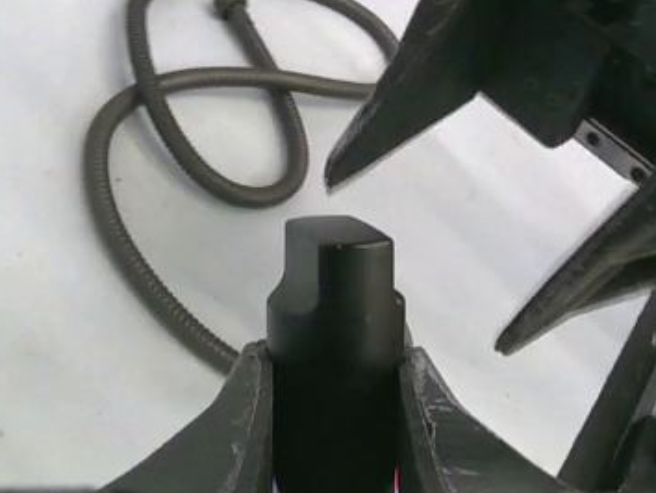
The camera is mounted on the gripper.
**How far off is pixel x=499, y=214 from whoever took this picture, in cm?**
That's 55.8 cm.

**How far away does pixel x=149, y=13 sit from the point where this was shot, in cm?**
About 49.8 cm.

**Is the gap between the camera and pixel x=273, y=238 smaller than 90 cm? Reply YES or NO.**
YES

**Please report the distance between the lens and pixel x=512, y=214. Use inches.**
Depth: 22.3 in.

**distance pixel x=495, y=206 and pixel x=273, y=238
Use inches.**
Close to 8.0 in.

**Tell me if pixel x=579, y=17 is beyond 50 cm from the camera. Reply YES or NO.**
NO

